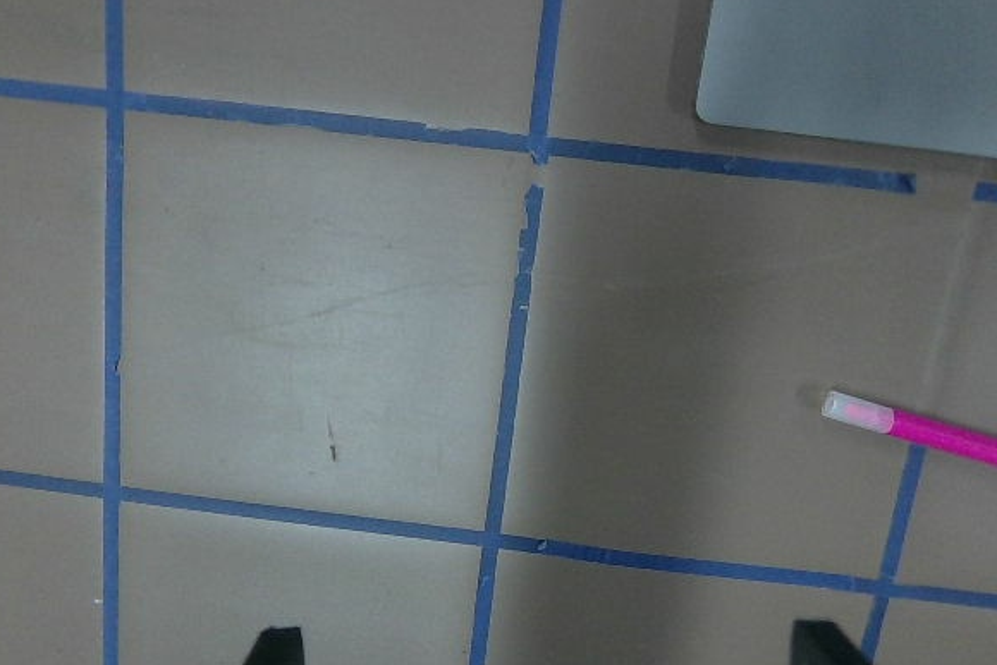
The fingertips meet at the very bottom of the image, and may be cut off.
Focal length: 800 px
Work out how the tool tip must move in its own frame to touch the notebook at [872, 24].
right: 18.8 centimetres; up: 20.0 centimetres; forward: 26.7 centimetres
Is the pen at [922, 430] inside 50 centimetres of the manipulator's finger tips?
yes
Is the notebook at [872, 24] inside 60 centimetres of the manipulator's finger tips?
yes
